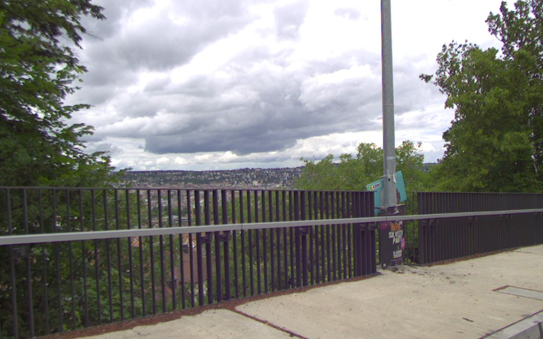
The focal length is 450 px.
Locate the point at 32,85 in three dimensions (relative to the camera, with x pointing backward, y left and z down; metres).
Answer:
(-8.85, 4.67, -1.58)

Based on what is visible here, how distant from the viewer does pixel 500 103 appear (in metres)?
13.8

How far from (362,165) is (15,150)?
32944mm

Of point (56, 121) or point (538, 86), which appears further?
point (538, 86)

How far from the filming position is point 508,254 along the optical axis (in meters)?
9.22

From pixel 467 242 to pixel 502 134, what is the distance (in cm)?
611

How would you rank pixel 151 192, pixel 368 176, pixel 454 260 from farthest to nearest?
1. pixel 368 176
2. pixel 454 260
3. pixel 151 192

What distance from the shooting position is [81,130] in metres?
9.22

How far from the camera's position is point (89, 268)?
1123 centimetres

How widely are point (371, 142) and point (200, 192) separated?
33.2 m

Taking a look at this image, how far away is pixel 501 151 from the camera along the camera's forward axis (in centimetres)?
1330

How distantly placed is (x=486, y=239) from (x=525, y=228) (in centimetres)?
239

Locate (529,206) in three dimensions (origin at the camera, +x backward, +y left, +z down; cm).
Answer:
(-1122, -654, 92)

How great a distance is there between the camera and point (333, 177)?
113 ft

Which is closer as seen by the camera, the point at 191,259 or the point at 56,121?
the point at 56,121

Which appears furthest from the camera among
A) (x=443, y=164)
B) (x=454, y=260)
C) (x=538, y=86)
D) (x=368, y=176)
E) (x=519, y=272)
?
(x=368, y=176)

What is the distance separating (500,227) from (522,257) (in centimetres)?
128

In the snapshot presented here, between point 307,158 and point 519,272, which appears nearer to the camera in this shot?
point 519,272

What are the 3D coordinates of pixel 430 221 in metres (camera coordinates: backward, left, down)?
(-7.99, -2.86, 0.91)

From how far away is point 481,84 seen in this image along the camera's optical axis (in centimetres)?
1522

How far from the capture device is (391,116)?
762 cm

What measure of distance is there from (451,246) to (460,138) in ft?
28.3

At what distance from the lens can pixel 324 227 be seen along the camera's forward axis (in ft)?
20.8
